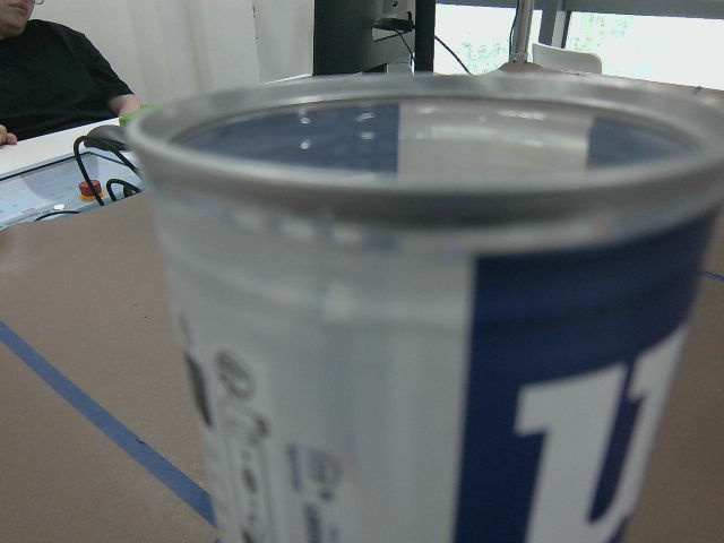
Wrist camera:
the point at x=167, y=130 depth (from camera):
19.2 centimeters
viewer distance to the point at x=59, y=151:
101.9 centimeters
the point at x=167, y=130 / the point at x=59, y=151 distance:
99.4 centimeters
the point at x=554, y=384 range from camera:
15.0 centimeters
distance from camera to the point at x=260, y=31:
216.3 centimeters
3D dist the point at x=295, y=500 to the point at x=260, y=31:
229.1 centimeters
